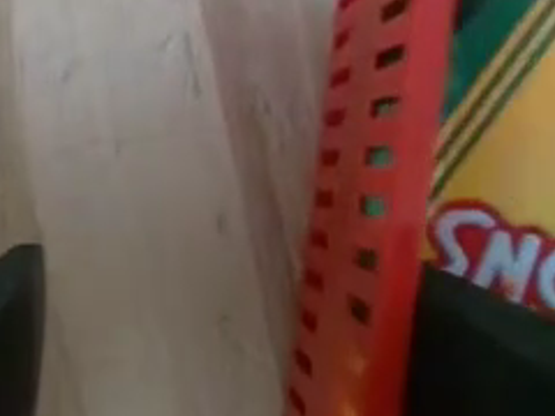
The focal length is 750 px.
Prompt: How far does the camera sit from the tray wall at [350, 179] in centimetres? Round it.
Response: Measured from the camera, the tray wall at [350, 179] is 11cm away.

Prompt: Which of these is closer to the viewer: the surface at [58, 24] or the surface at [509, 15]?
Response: Of the surface at [58, 24] and the surface at [509, 15], nearest the camera position is the surface at [509, 15].

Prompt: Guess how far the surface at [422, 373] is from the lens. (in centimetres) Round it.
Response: Relative to the camera, the surface at [422, 373] sits at a depth of 9cm.

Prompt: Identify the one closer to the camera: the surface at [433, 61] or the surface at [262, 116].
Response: Of the two, the surface at [433, 61] and the surface at [262, 116], the one nearest the camera is the surface at [433, 61].

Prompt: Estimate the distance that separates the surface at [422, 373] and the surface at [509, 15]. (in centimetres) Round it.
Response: The vector from the surface at [422, 373] to the surface at [509, 15] has a length of 5cm.

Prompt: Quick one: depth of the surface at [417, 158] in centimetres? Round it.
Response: From where the picture was taken, the surface at [417, 158] is about 9cm away.

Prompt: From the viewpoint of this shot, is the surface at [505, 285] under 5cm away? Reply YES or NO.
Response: NO.

